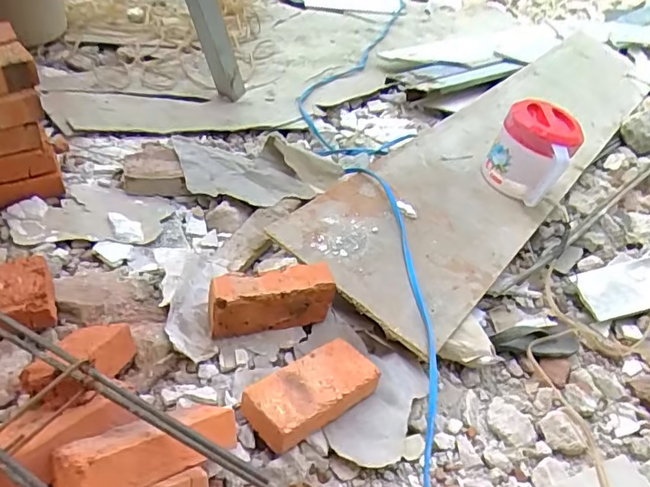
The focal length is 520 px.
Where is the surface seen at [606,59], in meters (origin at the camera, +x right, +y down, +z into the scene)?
(0.784, -0.512, 1.449)

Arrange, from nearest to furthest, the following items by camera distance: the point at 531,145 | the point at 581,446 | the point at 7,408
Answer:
the point at 7,408
the point at 581,446
the point at 531,145

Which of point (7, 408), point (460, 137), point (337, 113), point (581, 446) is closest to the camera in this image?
point (7, 408)

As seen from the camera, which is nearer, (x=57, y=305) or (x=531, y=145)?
(x=57, y=305)

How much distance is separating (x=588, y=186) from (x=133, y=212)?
91.6cm

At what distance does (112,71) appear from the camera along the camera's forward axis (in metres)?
1.247

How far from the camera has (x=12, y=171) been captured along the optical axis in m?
0.785

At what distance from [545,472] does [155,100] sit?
105.5cm

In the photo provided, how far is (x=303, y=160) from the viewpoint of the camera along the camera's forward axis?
2.916 feet

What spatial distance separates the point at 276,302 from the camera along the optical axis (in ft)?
2.161

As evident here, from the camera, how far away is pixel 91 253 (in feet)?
2.517

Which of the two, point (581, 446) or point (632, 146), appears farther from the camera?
point (632, 146)

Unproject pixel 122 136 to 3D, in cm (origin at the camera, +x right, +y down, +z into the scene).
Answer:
(-39.6, -21.0, 101.9)

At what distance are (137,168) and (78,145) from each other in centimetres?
17.7

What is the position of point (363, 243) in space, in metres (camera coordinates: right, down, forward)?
(0.058, 0.001, 0.792)

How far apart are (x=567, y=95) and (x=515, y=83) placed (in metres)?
0.157

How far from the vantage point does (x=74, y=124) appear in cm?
100.5

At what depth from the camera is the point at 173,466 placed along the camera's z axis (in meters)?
0.487

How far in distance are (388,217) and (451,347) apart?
0.243 m

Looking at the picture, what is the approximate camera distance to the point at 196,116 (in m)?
1.142

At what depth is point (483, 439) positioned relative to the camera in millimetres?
651

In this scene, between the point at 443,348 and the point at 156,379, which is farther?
the point at 443,348

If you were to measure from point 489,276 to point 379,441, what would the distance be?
32.9 cm
